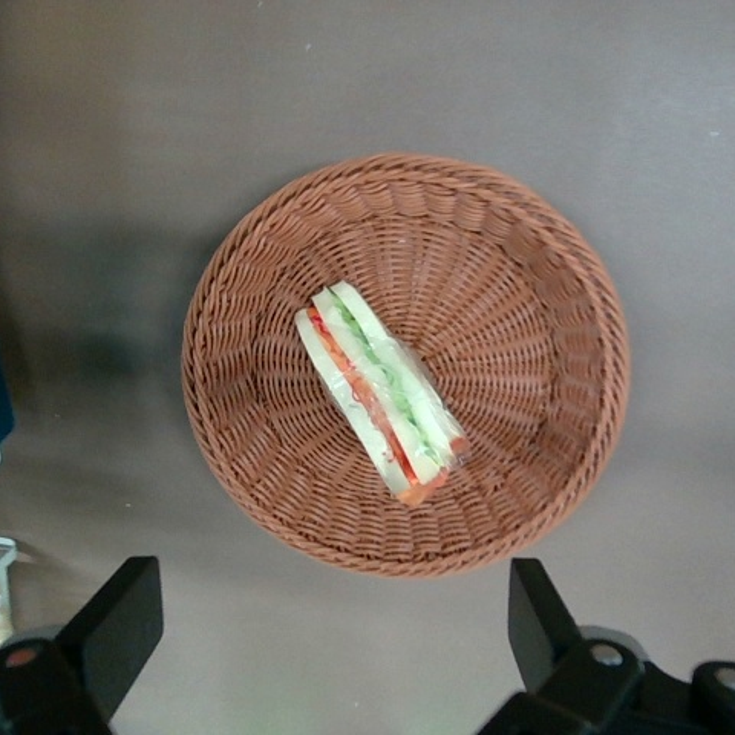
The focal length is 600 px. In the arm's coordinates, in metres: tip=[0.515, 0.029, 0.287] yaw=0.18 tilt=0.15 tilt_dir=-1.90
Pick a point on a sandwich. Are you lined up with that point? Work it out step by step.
Sandwich: at (382, 391)
Where the gripper would land: (386, 361)
Gap right in the picture: about -0.002 m
Gap up in the picture: about -0.014 m
Picture right, in the arm's axes = (cos(yaw), sin(yaw)) = (cos(0.18), sin(0.18)) = (0.984, 0.179)
Picture up, in the arm's axes = (-sin(yaw), cos(yaw)) = (-0.179, 0.984)
Move = gap right * picture right + gap up * picture up = -0.002 * (0.984, 0.179) + (-0.014) * (-0.179, 0.984) = (0.001, -0.014) m
New position = tip + move = (0.515, 0.029) + (0.001, -0.014) = (0.516, 0.015) m
Distance to move = sqrt(0.001^2 + (-0.014)^2) = 0.014 m
Lined up (within 0.02 m)? 0.014 < 0.02, so yes
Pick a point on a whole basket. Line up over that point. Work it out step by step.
Whole basket: at (562, 323)
Where the gripper would land: (386, 361)
Gap right in the picture: about 0.116 m
Gap up in the picture: about 0.013 m
Picture right, in the arm's axes = (cos(yaw), sin(yaw)) = (cos(0.18), sin(0.18)) = (0.984, 0.179)
Picture up, in the arm's axes = (-sin(yaw), cos(yaw)) = (-0.179, 0.984)
Move = gap right * picture right + gap up * picture up = 0.116 * (0.984, 0.179) + 0.013 * (-0.179, 0.984) = (0.112, 0.034) m
New position = tip + move = (0.515, 0.029) + (0.112, 0.034) = (0.627, 0.063) m
Distance to move = sqrt(0.112^2 + 0.034^2) = 0.117 m
Already lined up (within 0.02 m)? 0.117 >= 0.02, so no
